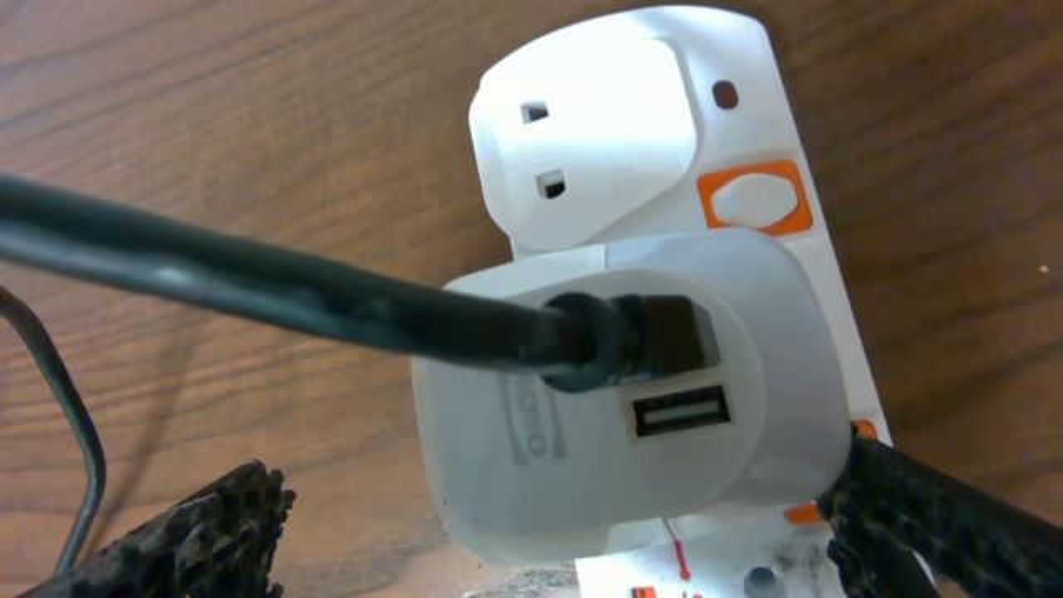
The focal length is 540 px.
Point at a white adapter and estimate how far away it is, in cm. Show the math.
Pixel: (562, 470)
Opposite edges: (421, 433), (836, 355)
Span in pixels = sqrt((836 - 421)^2 + (433 - 355)^2) = 422 px
Real span ≈ 6.4 cm
Depth = focal length * real span / span in pixels = 540 * 6.4 / 422 = 8.2 cm
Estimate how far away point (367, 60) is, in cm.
17.2
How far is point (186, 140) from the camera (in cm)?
19.3
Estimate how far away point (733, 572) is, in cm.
10.2
